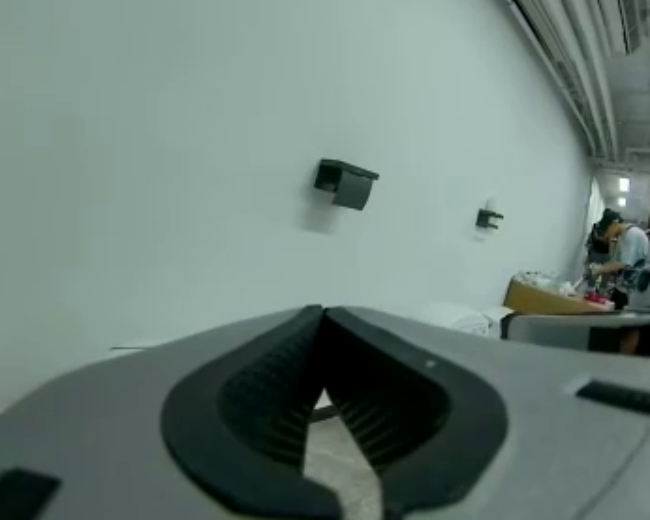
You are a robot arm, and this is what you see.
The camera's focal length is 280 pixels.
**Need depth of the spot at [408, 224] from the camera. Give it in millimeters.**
1195 millimeters

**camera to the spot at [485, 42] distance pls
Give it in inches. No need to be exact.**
46 inches

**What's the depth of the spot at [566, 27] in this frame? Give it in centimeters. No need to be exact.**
120 centimeters

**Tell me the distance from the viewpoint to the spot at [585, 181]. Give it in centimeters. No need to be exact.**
357 centimeters

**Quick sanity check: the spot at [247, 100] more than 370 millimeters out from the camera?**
yes

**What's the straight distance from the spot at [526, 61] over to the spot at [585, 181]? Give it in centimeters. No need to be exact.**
341 centimeters

